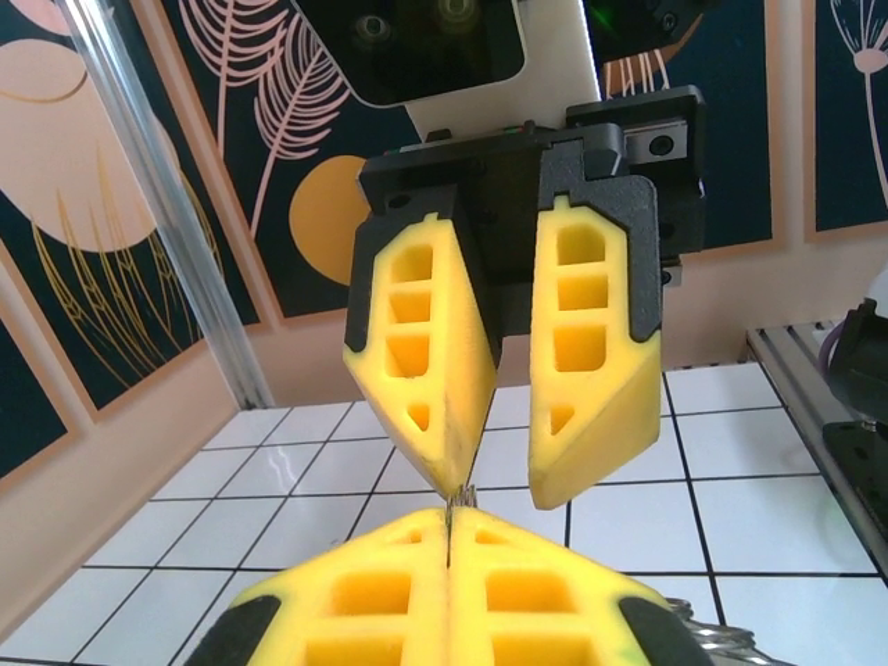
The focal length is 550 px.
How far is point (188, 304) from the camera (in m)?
0.815
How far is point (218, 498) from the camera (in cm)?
62.1
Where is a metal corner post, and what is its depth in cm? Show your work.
Pixel: (100, 45)
Edges: (150, 210), (186, 194)
Apparent size = √((186 - 150)² + (210 - 194)²) = 39 px
Physical size ≈ 5.4 cm
Distance = focal length · physical size / apparent size = 550 · 5.4 / 39 = 76.2 cm
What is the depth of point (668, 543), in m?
0.411
